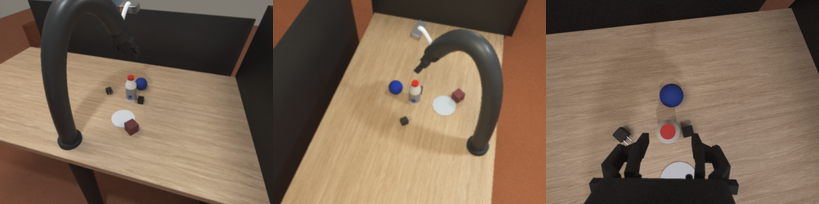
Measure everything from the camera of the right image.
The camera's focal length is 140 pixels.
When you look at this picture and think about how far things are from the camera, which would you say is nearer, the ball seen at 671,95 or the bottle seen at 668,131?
bottle

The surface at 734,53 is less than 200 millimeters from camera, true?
no

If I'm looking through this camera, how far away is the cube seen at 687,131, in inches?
14.4

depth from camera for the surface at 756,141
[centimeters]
40.9

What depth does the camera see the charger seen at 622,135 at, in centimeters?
34.9

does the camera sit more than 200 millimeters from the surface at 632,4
yes

